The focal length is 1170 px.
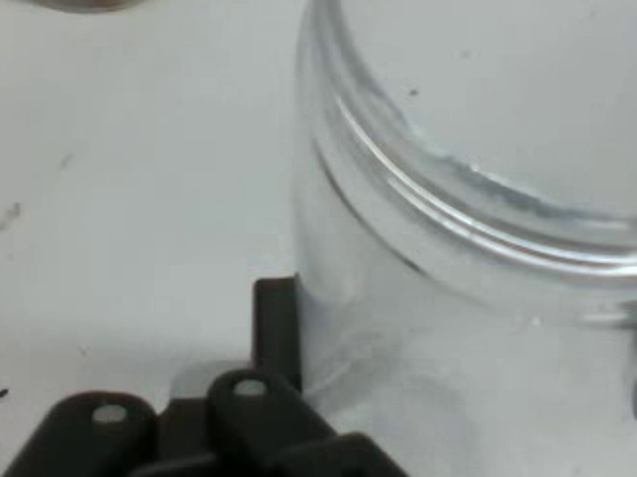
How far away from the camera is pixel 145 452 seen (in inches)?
5.54

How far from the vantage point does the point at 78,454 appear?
0.13m

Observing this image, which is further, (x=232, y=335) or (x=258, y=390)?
(x=232, y=335)

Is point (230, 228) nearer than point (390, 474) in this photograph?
No

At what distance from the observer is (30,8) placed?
365mm

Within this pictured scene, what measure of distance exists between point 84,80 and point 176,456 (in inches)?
9.10

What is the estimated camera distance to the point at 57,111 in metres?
0.35

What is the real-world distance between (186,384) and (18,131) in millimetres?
94

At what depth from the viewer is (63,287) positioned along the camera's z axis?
1.045ft

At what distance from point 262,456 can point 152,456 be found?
0.063 feet

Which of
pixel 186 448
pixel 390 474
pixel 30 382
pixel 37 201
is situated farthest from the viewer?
pixel 37 201

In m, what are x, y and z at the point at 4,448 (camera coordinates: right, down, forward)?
(-0.078, 0.053, 0.295)

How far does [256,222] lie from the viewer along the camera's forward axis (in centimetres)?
33.4

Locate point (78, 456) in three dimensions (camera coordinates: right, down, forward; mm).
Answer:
(-27, 24, 131)

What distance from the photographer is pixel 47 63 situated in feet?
1.17

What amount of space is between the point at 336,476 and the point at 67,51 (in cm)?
26.6

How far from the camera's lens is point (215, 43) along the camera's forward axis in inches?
14.35

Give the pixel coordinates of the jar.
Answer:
(571, 125)
